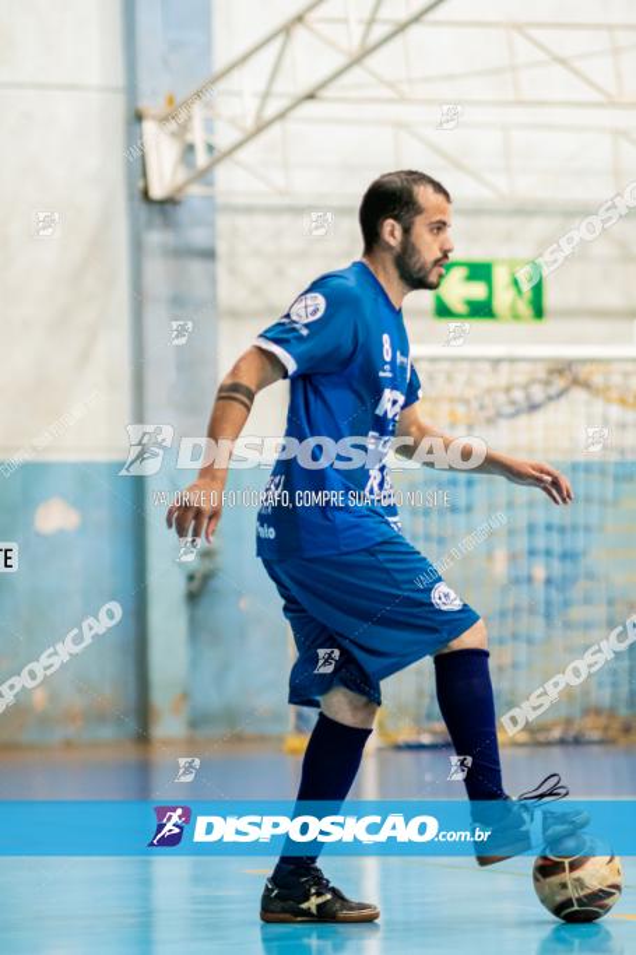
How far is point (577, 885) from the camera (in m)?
3.799
